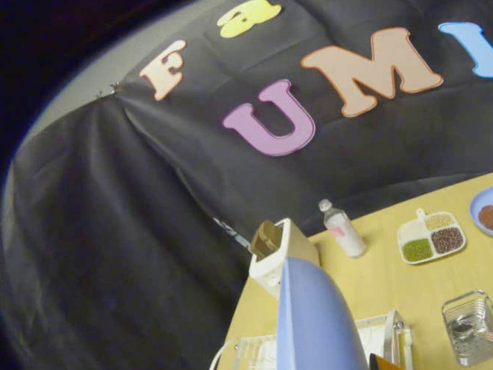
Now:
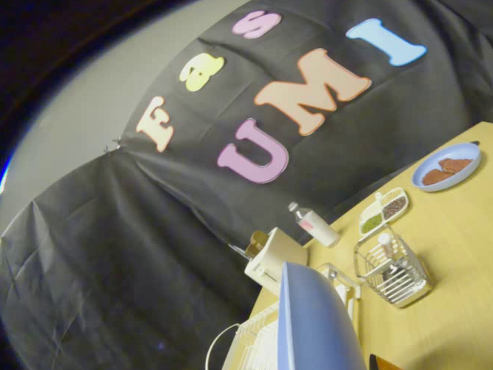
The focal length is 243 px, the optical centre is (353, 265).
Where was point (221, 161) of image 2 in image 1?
[228, 121]
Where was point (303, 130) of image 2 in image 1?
[346, 110]
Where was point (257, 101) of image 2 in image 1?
[304, 62]
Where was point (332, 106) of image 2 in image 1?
[390, 93]
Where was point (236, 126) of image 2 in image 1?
[263, 85]
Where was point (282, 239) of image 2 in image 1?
[295, 236]
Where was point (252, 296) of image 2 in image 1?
[236, 283]
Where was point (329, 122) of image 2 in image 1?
[380, 109]
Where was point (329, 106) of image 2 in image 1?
[387, 91]
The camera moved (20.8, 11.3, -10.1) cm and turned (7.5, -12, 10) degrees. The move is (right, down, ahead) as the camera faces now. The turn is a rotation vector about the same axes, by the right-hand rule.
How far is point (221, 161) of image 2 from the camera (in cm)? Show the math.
In image 1: (228, 121)
Lens distortion: too large to triangulate
Depth by eye ~ 84.0 cm
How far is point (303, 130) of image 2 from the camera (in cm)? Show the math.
In image 1: (346, 110)
Lens distortion: too large to triangulate
Depth by eye ~ 77.1 cm
